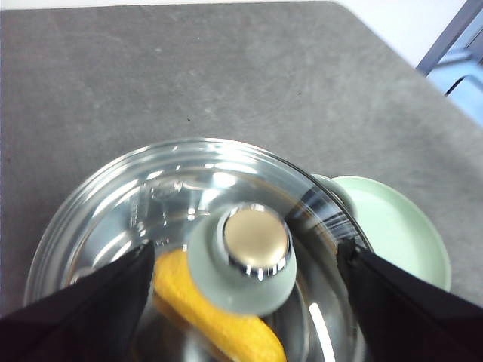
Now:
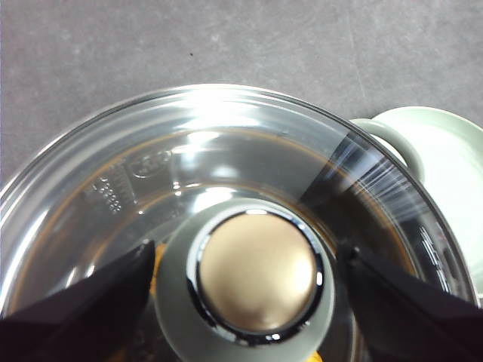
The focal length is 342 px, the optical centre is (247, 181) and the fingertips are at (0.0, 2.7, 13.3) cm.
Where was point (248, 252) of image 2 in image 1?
[250, 228]
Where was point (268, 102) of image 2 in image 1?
[254, 155]
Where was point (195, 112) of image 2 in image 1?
[205, 158]
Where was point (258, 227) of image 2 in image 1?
[256, 217]
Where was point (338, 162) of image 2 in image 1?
[305, 205]
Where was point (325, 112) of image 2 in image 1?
[294, 166]
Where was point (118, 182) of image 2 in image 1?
[142, 200]
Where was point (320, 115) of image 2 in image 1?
[290, 167]
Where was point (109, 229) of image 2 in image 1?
[133, 234]
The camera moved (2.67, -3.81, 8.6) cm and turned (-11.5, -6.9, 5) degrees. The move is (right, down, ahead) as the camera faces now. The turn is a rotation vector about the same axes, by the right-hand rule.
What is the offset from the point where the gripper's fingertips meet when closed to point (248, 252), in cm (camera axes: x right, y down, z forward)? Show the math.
Match in image 1: (250, 228)
Lens distortion: small
Corrected for the turn = (250, 228) rotated by (11.5, 6.9, -5) degrees = (292, 157)
Parallax in y = 157 − 252 = -95 px
Pixels from centre = 157 − 181 = -24 px
Depth = (focal length × move down − pixels from centre × move ahead) / parallax = (342 × (-3.81) − (-24) × 8.6) / (-95) = (-1303.02 − (-206.4)) / (-95) = -1096.62 / (-95) = 11.5 cm
Right of the camera = (x − centre x) × depth / focal length = (248 − 247) × 11.5 / 342 = 0.0 cm
Down from the camera = (y − centre y) × depth / focal length = (252 − 181) × 11.5 / 342 = 2.4 cm
Offset = (right, down, depth) − fingertips = (0.0, 2.4, 11.5) − (0.0, 2.7, 13.3) = (0.0, -0.3, -1.8) cm
Between the fingers? yes
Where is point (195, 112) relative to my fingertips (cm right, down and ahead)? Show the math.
Match in image 1: (205, 158)
Lens distortion: small
Corrected for the turn = (205, 158) rotated by (11.5, 6.9, -5) degrees = (241, 90)
Parallax in x = 241 − 195 = 46 px
Pixels from centre = 241 − 247 = -6 px
Depth = (focal length × move right − pixels from centre × move ahead) / parallax = (342 × 2.67 − (-6) × 8.6) / 46 = (913.14 − (-51.6)) / 46 = 964.74 / 46 = 21.0 cm
Right of the camera = (x − centre x) × depth / focal length = (195 − 247) × 21.0 / 342 = -3.2 cm
Down from the camera = (y − centre y) × depth / focal length = (112 − 181) × 21.0 / 342 = -4.2 cm
Offset = (right, down, depth) − fingertips = (-3.2, -4.2, 21.0) − (0.0, 2.7, 13.3) = (-3.2, -6.9, 7.7) cm
Between the fingers? no
